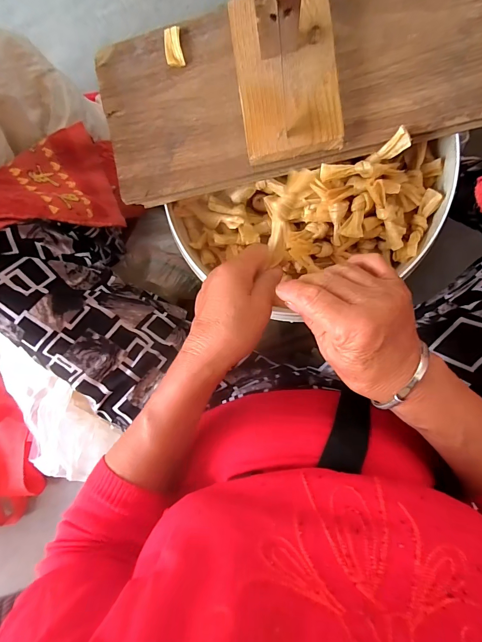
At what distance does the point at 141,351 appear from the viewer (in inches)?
15.78

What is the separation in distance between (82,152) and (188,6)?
430 mm

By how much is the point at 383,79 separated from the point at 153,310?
1.127ft

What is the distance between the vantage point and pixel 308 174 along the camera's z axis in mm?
294

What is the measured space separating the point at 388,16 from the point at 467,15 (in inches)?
2.65

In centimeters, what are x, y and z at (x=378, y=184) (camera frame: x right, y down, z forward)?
(13.0, -13.0, 32.2)

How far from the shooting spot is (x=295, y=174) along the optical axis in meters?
0.298

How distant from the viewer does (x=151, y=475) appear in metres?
0.278

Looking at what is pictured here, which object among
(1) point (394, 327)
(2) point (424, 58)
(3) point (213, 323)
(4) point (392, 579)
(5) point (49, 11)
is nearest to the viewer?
(4) point (392, 579)

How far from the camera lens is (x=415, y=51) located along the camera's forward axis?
311 millimetres

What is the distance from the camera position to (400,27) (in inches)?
12.31

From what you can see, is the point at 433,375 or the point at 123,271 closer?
the point at 433,375

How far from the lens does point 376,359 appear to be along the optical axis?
24.2cm

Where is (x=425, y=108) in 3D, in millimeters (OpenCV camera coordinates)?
(171, -198, 316)

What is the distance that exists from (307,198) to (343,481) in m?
0.283

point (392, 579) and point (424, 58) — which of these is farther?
point (424, 58)

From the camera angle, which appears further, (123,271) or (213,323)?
(123,271)

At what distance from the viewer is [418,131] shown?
1.045 feet

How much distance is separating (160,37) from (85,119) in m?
0.217

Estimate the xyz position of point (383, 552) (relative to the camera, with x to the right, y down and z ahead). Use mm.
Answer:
(82, 134, 196)

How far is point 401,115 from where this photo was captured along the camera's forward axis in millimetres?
319

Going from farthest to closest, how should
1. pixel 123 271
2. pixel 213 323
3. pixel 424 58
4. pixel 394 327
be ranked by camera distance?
pixel 123 271, pixel 424 58, pixel 213 323, pixel 394 327

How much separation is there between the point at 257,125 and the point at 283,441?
29.0 centimetres
